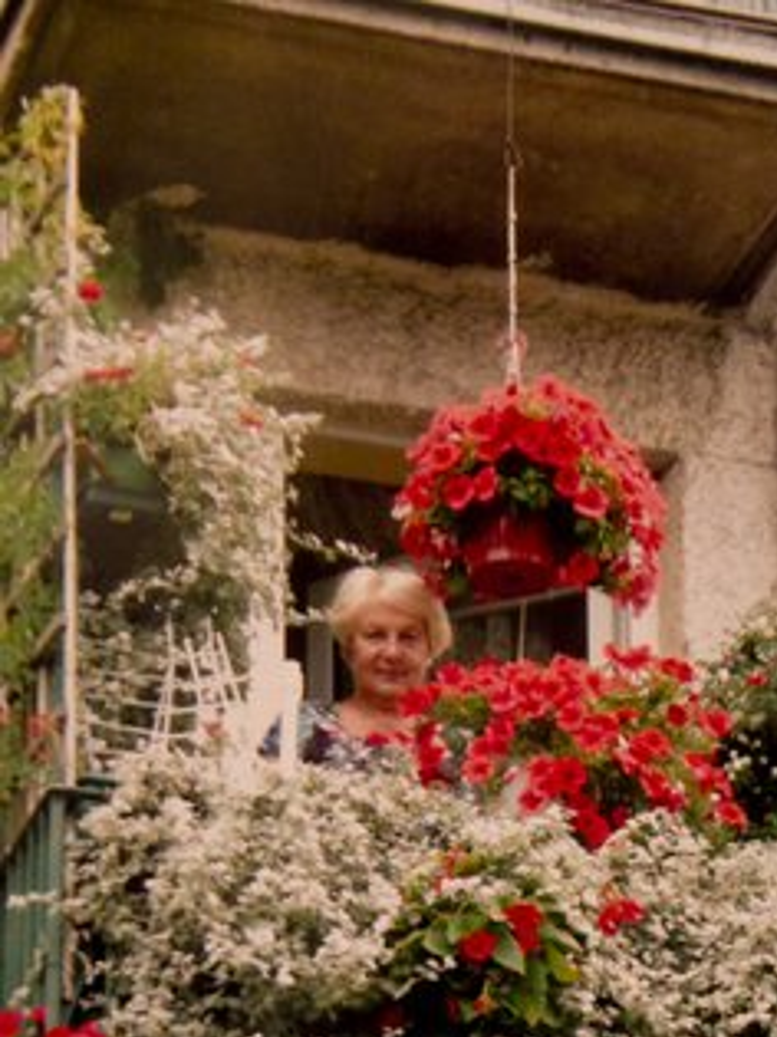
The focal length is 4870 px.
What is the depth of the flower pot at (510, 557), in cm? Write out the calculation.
Edge pixels: (463, 557), (557, 557)
Physical span: about 21.8 cm
Span in pixels = 557 - 463 = 94 px
Distance from the camera = focal length * physical span / span in pixels = 4870 * 21.8 / 94 = 1129.4 cm
